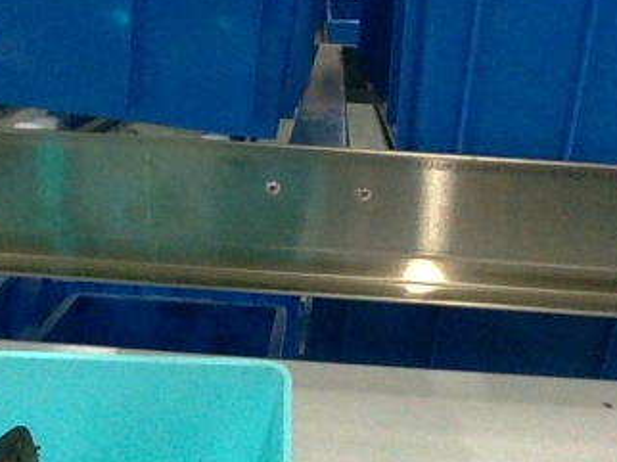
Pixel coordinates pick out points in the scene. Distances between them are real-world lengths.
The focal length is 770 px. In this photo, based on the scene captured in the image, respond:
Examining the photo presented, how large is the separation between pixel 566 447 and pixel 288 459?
246 mm

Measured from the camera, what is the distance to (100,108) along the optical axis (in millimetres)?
633

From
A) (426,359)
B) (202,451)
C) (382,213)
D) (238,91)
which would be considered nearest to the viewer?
(202,451)

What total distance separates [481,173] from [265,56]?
0.216m

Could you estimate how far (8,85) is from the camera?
2.081ft

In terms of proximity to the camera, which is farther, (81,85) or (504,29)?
(81,85)

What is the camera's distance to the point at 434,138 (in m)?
0.489

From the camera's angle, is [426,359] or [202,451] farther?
[426,359]

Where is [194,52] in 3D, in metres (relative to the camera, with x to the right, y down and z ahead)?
(-0.089, -0.139, 0.609)

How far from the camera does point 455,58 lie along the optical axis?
18.46 inches

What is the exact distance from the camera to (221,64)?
61.2 cm

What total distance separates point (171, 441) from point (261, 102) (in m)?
0.302

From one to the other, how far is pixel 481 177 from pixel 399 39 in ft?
0.405

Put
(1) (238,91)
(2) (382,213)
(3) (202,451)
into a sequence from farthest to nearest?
1. (1) (238,91)
2. (2) (382,213)
3. (3) (202,451)

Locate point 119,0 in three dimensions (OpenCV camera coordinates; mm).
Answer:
(-145, -176, 599)

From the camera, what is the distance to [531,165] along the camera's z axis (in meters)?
0.469

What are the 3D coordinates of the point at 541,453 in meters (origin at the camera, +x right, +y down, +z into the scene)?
(0.149, 0.143, 0.487)

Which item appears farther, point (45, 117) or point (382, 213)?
point (45, 117)

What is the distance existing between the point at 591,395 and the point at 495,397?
0.070 m

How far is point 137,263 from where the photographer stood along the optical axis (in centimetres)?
50.7

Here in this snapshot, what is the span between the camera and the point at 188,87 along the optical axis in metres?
0.620

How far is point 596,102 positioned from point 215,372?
10.83 inches

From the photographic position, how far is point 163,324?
1217 mm
